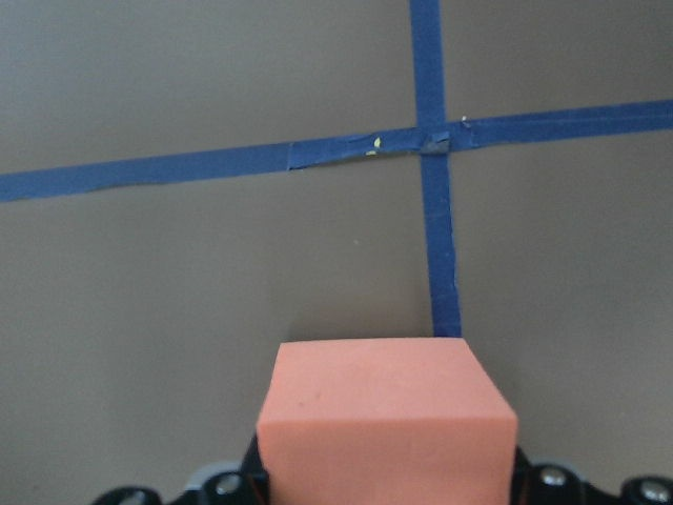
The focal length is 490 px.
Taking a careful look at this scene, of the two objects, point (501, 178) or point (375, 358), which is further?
point (501, 178)

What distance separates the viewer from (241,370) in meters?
0.175

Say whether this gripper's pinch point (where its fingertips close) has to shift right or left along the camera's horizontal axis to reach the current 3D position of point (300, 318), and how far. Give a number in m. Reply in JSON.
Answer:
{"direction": "left", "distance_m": 0.026}

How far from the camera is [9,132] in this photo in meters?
0.175

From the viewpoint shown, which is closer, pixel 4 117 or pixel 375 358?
pixel 375 358

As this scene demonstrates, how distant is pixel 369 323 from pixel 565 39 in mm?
118

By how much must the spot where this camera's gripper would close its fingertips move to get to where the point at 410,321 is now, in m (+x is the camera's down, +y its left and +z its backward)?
(-0.034, -0.013, -0.011)

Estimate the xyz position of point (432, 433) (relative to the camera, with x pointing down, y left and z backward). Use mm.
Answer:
(42, -22, -113)

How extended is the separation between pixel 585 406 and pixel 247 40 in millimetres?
174

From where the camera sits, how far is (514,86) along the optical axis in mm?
166

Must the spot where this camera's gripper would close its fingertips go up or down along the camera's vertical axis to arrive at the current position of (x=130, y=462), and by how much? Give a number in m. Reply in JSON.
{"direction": "down", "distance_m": 0.019}

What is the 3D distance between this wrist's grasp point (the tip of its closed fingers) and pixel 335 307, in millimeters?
43

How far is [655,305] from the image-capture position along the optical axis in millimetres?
168

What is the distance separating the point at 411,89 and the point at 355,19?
3.1 cm

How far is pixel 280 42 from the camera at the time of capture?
0.169 m

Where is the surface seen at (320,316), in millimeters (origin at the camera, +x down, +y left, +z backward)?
(22, 6, -173)

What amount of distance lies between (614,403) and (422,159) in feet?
0.357

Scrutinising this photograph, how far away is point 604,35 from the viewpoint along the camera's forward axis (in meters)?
0.164

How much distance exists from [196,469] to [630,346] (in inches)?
6.32

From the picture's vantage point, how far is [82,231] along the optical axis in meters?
0.175

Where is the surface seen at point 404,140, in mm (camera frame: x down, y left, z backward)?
(-39, -23, -168)

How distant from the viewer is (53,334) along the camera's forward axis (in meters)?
0.178

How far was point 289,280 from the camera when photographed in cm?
17.3

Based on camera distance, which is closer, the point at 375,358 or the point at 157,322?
the point at 375,358
